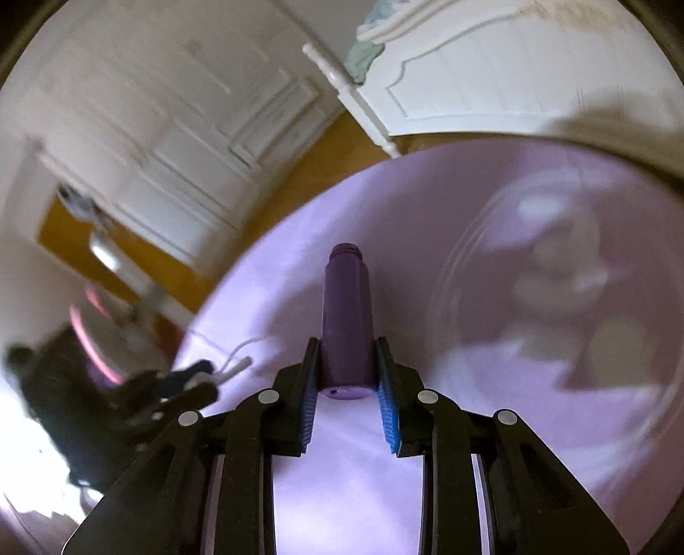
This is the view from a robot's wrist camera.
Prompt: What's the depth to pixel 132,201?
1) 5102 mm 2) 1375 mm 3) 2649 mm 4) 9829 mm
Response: 2)

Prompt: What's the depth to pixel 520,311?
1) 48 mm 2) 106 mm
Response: 2)

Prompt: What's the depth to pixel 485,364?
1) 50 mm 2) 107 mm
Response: 2)

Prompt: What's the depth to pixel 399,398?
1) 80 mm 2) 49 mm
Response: 1)

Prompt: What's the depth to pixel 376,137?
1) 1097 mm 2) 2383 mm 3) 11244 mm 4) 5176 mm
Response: 1)

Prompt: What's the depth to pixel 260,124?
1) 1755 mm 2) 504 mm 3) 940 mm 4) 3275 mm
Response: 1)

